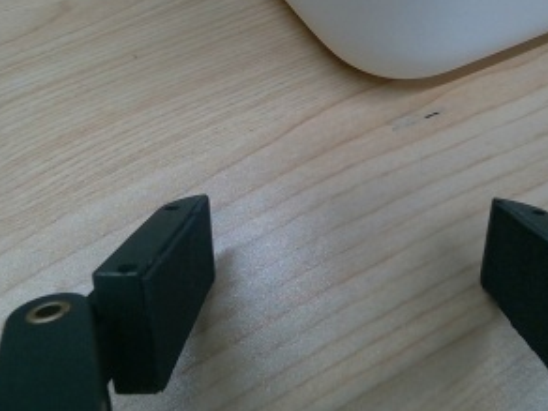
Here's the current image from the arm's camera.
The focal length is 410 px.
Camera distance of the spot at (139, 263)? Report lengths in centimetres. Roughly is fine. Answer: 7 centimetres
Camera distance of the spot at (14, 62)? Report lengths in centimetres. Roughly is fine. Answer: 15 centimetres
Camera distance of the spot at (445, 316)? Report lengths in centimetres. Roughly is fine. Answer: 10 centimetres
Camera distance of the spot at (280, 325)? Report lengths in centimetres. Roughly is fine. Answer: 10 centimetres
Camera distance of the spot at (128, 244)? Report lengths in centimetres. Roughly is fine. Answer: 7 centimetres
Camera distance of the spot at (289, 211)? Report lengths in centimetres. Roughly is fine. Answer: 12 centimetres
